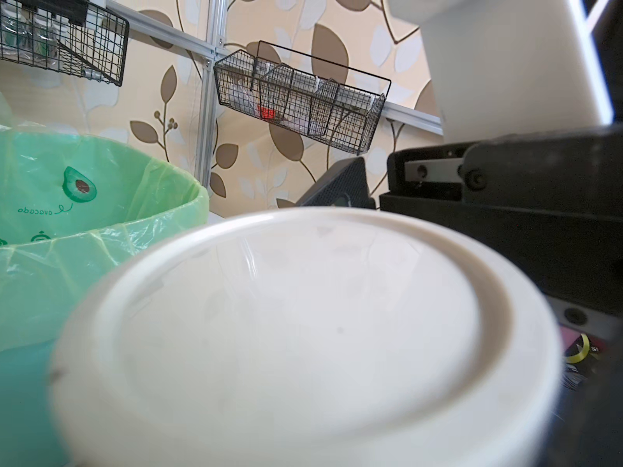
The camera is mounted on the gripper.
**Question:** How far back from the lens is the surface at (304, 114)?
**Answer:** about 60.0 centimeters

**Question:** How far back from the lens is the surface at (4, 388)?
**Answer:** about 18.4 centimeters

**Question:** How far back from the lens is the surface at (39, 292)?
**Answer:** about 15.7 centimeters

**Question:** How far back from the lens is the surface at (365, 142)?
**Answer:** about 61.7 centimeters

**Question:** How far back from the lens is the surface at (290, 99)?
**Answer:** about 58.8 centimeters

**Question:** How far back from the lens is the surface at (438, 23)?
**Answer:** about 10.5 centimeters

